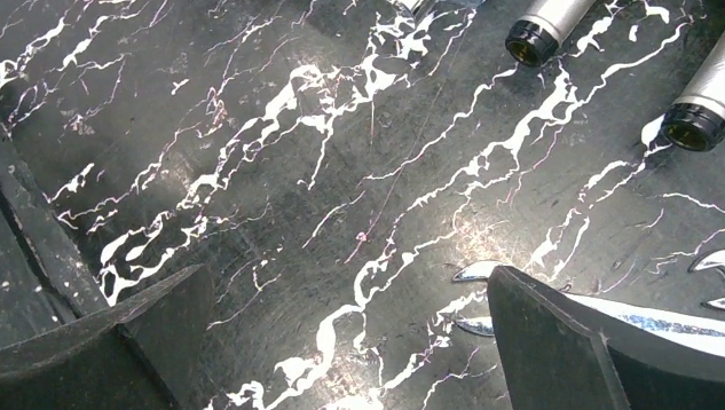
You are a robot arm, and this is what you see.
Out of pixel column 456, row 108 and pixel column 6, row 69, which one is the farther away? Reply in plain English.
Probably pixel column 6, row 69.

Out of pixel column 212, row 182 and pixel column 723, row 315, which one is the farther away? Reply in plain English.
Probably pixel column 212, row 182.

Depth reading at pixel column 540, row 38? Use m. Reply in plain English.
Looks like 0.271 meters.

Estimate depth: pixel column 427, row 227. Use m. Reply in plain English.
Roughly 0.308 meters from the viewpoint.

